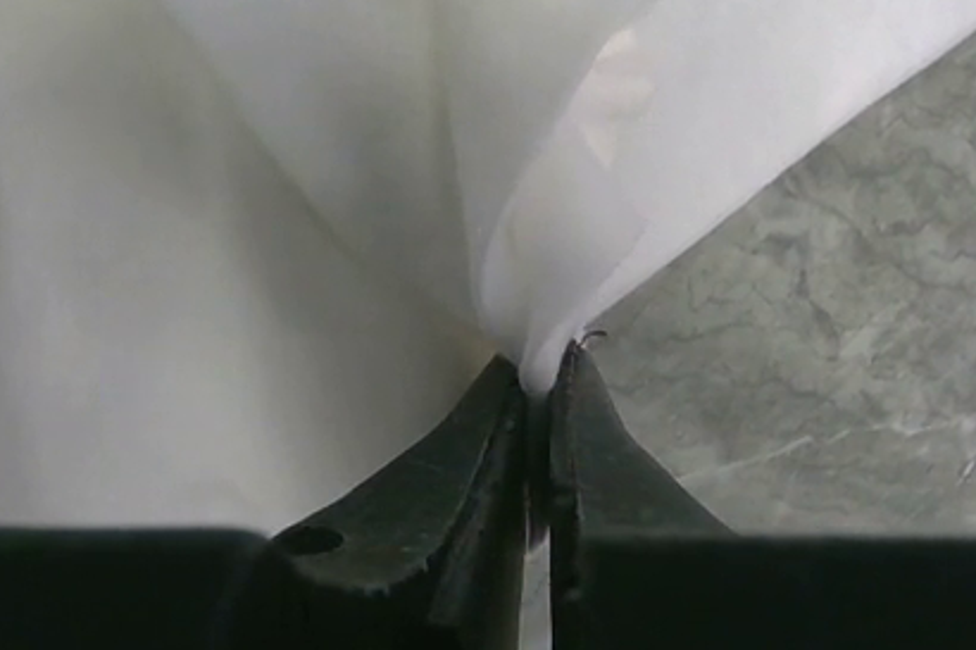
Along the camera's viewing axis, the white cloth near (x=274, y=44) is 13 centimetres out.
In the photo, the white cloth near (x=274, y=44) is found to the left of the gripper.
